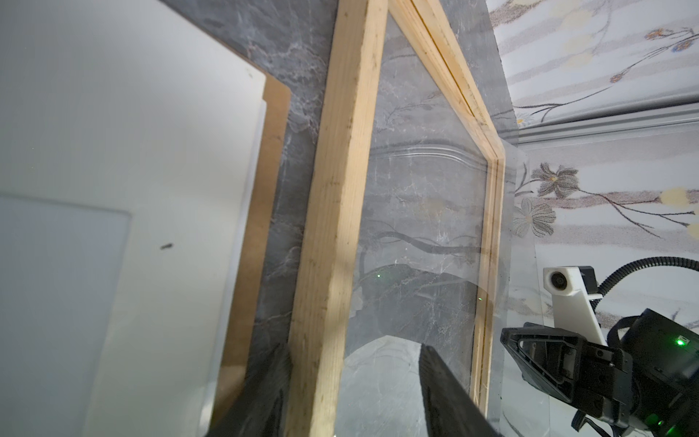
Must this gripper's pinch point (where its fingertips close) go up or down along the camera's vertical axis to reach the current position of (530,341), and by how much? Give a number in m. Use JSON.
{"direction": "down", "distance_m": 0.079}

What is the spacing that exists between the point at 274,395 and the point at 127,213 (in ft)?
0.21

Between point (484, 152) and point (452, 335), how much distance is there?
23.0 centimetres

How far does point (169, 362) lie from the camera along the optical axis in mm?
69

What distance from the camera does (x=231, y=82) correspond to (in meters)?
0.08

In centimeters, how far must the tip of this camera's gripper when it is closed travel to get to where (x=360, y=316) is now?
4.6

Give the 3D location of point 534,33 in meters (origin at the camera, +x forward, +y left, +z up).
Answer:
(0.402, -0.292, 0.283)

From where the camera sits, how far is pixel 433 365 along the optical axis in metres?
0.08

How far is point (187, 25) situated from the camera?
0.07 meters

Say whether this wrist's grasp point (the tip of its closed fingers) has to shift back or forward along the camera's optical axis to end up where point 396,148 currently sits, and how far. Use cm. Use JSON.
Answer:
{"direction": "forward", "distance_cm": 6.9}

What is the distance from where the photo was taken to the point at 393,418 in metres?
0.17

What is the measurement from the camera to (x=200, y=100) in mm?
72

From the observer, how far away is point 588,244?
571 millimetres

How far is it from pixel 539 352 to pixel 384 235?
10.13 inches

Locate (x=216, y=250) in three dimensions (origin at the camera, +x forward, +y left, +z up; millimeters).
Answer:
(77, 45, -10)

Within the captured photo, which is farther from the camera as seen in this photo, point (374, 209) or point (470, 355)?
point (470, 355)

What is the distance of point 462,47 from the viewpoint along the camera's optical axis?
0.26 meters

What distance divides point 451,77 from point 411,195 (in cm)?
10.7

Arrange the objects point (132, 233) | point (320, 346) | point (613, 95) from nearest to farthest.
1. point (132, 233)
2. point (320, 346)
3. point (613, 95)

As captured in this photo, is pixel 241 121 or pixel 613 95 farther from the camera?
pixel 613 95

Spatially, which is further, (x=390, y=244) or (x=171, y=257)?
(x=390, y=244)

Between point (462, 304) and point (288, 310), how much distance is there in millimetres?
251

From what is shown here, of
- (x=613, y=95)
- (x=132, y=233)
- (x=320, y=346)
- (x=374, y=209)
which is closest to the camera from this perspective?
(x=132, y=233)

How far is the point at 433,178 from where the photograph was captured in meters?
0.21

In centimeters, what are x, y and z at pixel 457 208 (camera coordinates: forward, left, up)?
(26.6, -10.9, 0.8)

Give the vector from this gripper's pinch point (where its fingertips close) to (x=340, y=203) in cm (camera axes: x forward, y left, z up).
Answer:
(0.1, 0.6, 5.6)

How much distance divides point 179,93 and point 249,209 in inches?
1.44
